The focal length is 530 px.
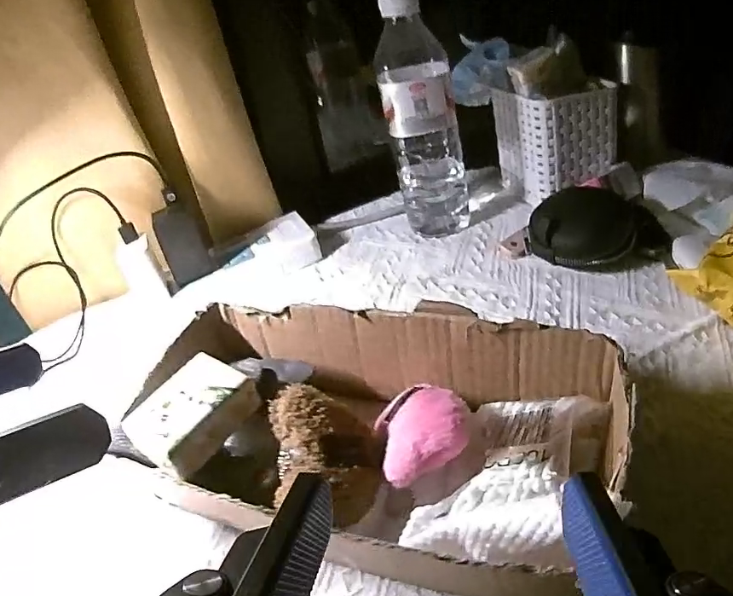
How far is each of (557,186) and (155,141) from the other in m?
0.373

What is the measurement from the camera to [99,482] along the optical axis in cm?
32.6

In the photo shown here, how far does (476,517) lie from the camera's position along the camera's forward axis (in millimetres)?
185

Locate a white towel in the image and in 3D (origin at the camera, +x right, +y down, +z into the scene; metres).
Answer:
(497, 512), at (0.048, 0.080, 0.180)

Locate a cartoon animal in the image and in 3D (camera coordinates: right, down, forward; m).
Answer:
(306, 434), at (-0.030, 0.064, 0.245)

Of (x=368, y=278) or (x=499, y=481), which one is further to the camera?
(x=368, y=278)

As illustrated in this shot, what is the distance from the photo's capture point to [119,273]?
1.609 feet

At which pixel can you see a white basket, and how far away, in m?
(556, 137), 0.434 m

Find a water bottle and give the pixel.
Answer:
(424, 120)

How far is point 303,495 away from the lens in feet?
0.356

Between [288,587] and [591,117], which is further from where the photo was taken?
[591,117]

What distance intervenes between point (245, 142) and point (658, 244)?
375mm

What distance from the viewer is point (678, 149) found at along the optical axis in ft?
1.678

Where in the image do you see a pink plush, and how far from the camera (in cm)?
(424, 444), 23.7 cm

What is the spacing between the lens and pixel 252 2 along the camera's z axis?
443 mm

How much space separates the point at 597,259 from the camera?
1.214ft

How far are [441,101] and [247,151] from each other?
0.186 metres

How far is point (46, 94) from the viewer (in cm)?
35.8

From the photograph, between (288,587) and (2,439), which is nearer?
(288,587)

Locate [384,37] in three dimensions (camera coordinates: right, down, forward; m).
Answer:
(0.008, -0.216, 0.397)

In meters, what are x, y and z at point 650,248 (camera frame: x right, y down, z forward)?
(0.230, -0.045, 0.385)

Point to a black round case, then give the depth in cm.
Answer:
[582,231], 37.4 cm

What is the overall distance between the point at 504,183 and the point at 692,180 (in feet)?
0.650
